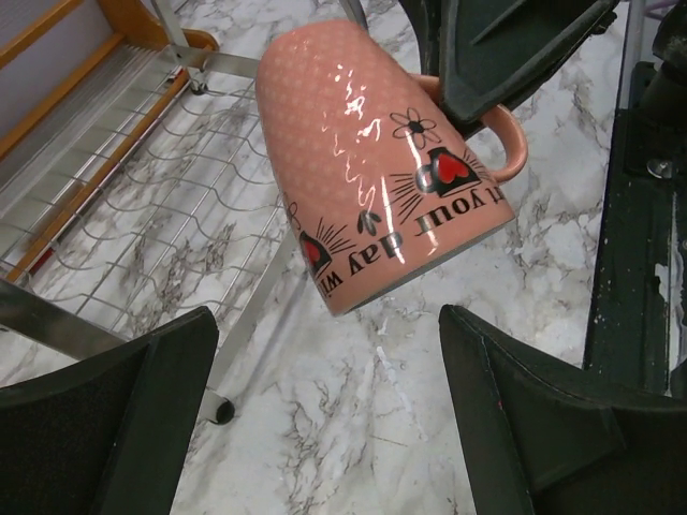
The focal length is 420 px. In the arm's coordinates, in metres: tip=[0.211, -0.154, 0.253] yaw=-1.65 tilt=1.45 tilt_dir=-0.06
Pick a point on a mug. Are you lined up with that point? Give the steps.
Mug: at (388, 193)
Going straight down, the gripper lands at: (327, 315)
Error right in the picture ~ 0.024 m
Error up in the picture ~ 0.015 m
Picture right, in the arm's axes = (cos(yaw), sin(yaw)) = (cos(-1.65), sin(-1.65)) = (-0.079, -0.997)
Picture up, in the arm's axes = (-sin(yaw), cos(yaw)) = (0.997, -0.079)
Move = error right * picture right + error up * picture up = 0.024 * (-0.079, -0.997) + 0.015 * (0.997, -0.079) = (0.013, -0.025) m
Target = tip + move = (0.211, -0.154) + (0.013, -0.025) = (0.224, -0.179) m
Distance to move = sqrt(0.013**2 + (-0.025)**2) = 0.028 m
Lined up (within 0.02 m)? 0.028 >= 0.02, so no
